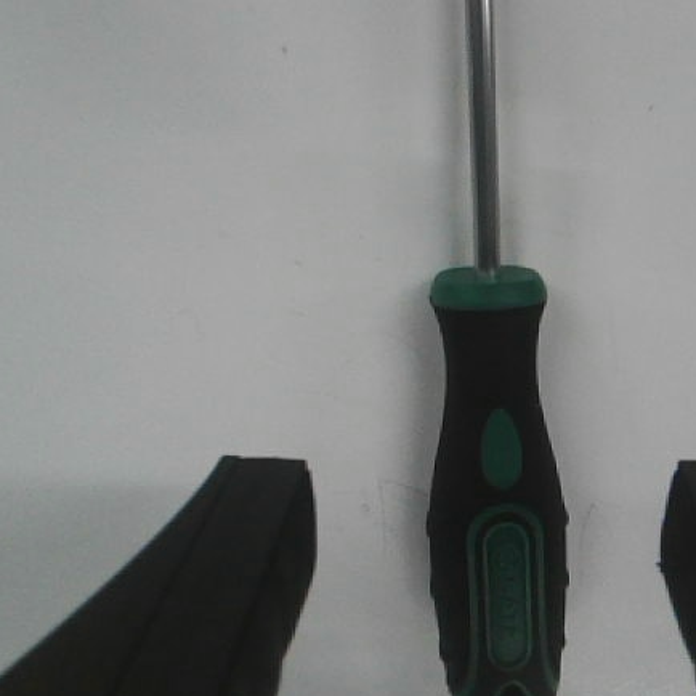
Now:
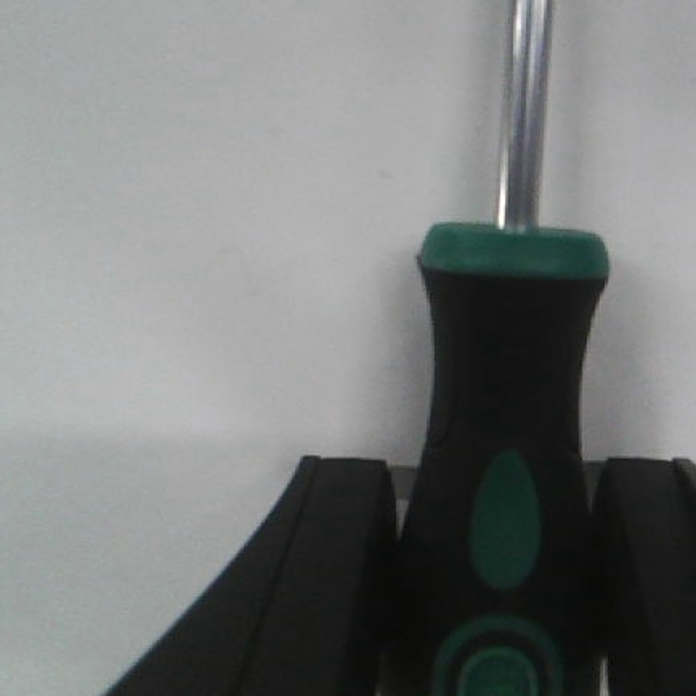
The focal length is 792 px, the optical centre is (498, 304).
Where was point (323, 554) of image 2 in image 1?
on the gripper
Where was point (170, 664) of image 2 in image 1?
on the gripper
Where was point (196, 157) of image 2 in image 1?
[124, 224]
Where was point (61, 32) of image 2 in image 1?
[24, 135]
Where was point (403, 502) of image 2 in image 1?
moved
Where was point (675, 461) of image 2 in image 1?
on the gripper
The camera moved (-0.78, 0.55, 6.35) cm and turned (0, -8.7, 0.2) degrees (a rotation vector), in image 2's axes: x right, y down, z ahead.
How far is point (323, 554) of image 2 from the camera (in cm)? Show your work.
Same point in image 1: it moves with the camera, so can't triangulate
Estimated depth ~ 9.3 cm
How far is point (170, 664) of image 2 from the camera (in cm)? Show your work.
Same point in image 1: it moves with the camera, so can't triangulate
Estimated depth ~ 7.2 cm
